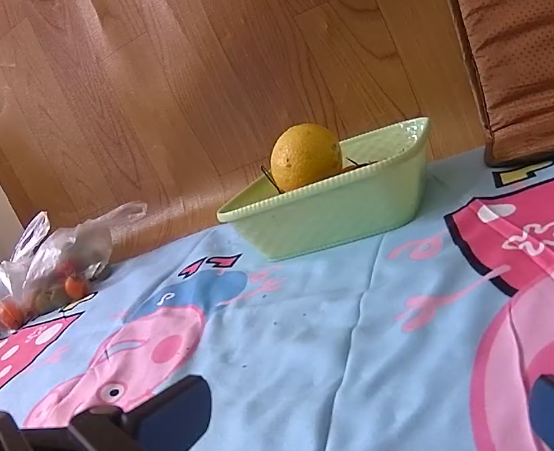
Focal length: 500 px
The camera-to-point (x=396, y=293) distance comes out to twenty-eight centimetres.
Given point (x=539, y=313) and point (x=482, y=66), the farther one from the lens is point (x=482, y=66).
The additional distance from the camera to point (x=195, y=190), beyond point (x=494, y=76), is twenty centimetres.
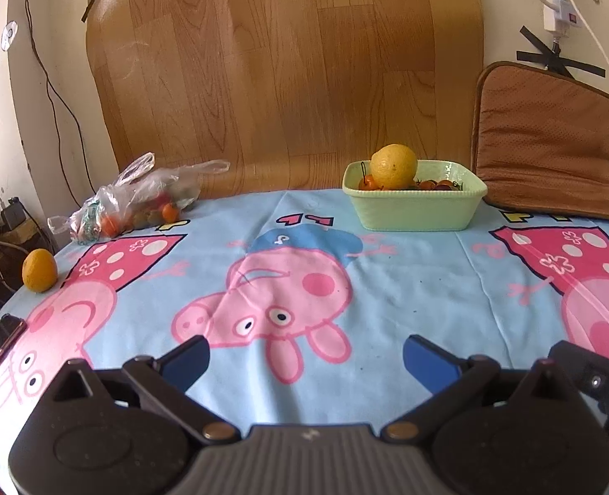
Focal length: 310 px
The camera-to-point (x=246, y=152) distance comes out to fifty-seven centimetres.
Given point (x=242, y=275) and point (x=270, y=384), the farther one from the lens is point (x=242, y=275).
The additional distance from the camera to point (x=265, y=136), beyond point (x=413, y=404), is thirty-eight centimetres.
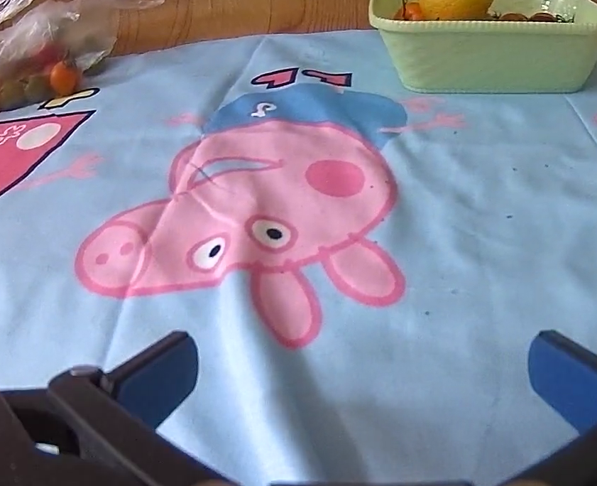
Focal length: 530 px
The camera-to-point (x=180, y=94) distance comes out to thirty-nine centimetres.
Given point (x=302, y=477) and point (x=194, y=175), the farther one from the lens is point (x=194, y=175).
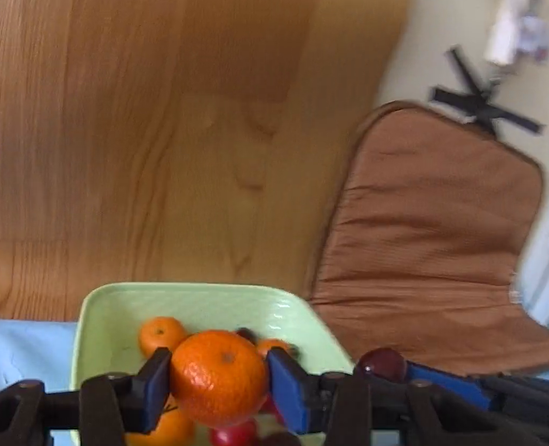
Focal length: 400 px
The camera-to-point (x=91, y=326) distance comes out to twenty-four centimetres.
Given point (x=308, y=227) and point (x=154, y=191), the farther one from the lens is point (x=308, y=227).
